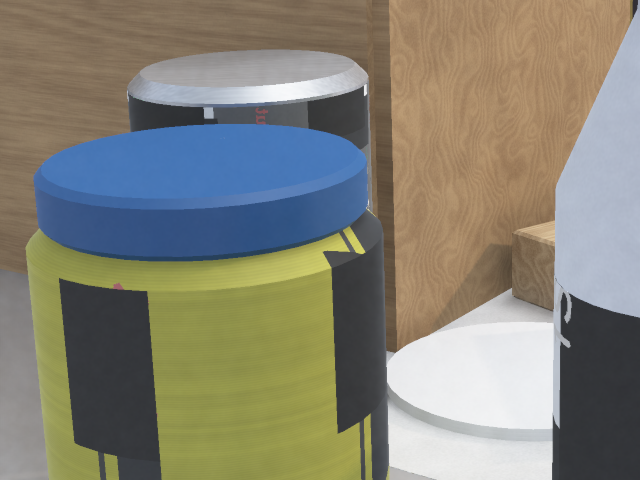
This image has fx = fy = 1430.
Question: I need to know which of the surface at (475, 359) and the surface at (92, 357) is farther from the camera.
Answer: The surface at (475, 359).

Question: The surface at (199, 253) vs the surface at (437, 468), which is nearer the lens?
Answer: The surface at (199, 253).

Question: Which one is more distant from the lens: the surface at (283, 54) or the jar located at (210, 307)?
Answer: The surface at (283, 54).

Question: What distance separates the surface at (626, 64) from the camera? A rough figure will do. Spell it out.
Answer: Twenty-five centimetres.

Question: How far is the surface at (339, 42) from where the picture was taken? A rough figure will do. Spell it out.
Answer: Forty-eight centimetres.

